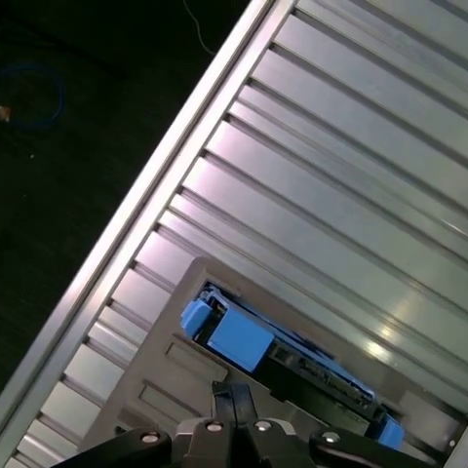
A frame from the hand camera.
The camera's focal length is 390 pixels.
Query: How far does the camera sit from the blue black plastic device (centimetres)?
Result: about 19.0 centimeters
